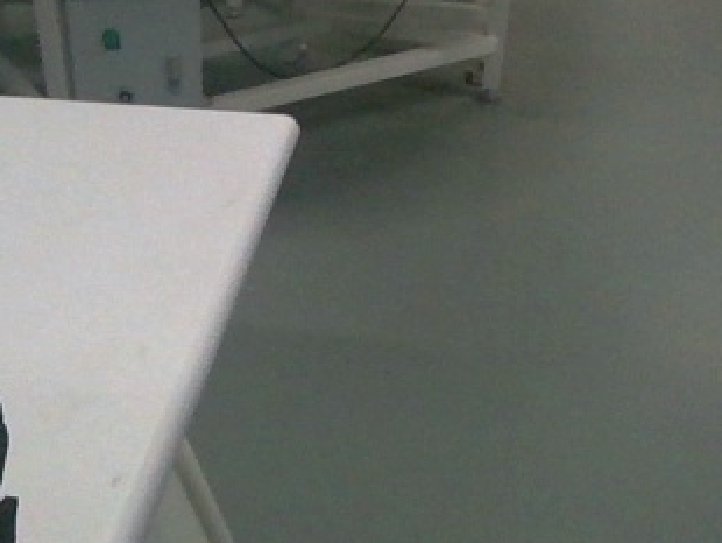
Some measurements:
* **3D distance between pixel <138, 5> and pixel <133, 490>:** 148.2 centimeters
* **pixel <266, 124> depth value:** 70.0 centimeters
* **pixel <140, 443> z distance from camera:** 43.7 centimeters
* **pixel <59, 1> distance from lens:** 170.9 centimeters
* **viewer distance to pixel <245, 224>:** 59.4 centimeters
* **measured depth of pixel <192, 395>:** 48.2 centimeters
